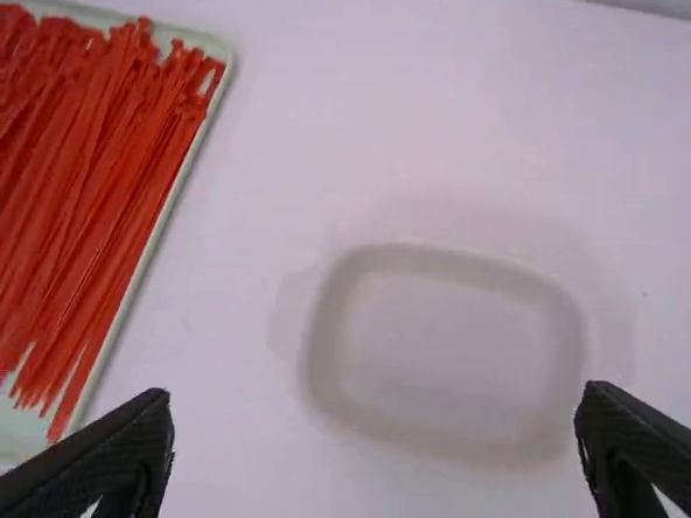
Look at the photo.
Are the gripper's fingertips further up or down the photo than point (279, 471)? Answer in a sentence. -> In the photo, the gripper's fingertips appear further up.
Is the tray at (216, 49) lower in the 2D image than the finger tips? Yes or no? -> No.
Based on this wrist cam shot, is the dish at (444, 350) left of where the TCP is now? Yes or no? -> No
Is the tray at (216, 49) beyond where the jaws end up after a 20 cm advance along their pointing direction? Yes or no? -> Yes
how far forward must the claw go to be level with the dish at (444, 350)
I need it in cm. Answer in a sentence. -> The approach-axis offset between the TCP and the dish at (444, 350) is 19.9 cm.
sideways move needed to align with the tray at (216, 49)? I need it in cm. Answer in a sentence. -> The side offset from the fingertips to the tray at (216, 49) works out to 14.8 cm left.
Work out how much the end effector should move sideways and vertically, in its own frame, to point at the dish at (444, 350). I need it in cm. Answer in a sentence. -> In the end effector's frame, pointing the fingers straight at the dish at (444, 350) calls for a shift of 4.9 cm right and 14.5 cm down.
